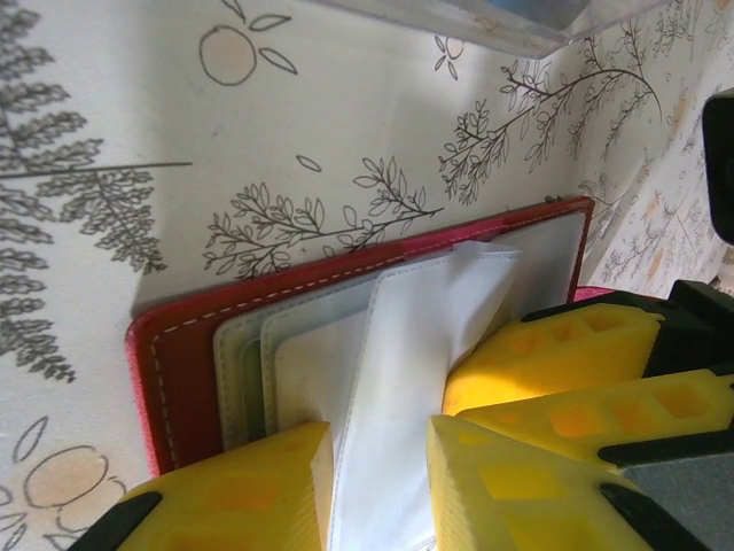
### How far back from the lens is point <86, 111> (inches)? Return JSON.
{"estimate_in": 2.1}

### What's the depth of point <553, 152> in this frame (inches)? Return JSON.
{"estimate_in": 5.5}

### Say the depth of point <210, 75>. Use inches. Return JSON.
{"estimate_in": 2.5}

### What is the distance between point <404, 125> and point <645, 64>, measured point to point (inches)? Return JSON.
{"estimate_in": 5.3}

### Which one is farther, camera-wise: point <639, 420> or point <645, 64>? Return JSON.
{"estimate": "point <645, 64>"}

